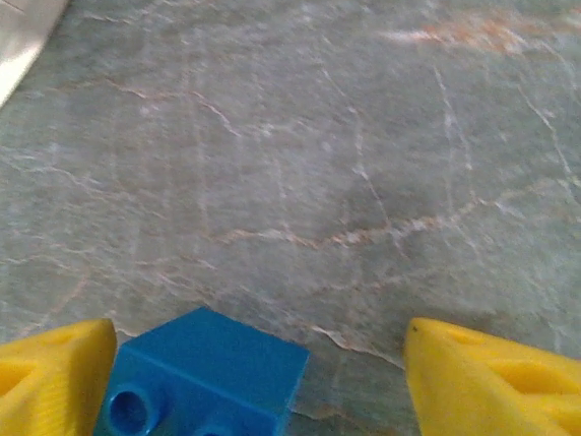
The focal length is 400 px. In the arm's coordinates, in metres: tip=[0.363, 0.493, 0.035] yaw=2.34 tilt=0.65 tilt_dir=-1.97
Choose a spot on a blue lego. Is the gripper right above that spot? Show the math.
Blue lego: pixel (200, 375)
Spot straight below the gripper: (261, 338)
Error right in the image ≈ -0.005 m
Error up in the image ≈ -0.002 m
Image right, in the arm's axes = (cos(yaw), sin(yaw)) = (cos(2.34), sin(2.34)) = (-0.696, 0.718)
Image up, in the arm's axes = (-sin(yaw), cos(yaw)) = (-0.718, -0.696)
Move = error right · image right + error up · image up = -0.005 · (-0.696, 0.718) + (-0.002) · (-0.718, -0.696) = (0.005, -0.002) m
Target = tip + move = (0.363, 0.493) + (0.005, -0.002) = (0.368, 0.491) m
Length of the move = √(0.005² + (-0.002)²) = 0.005 m
Lined up (within 0.02 m)? 0.005 < 0.02, so yes
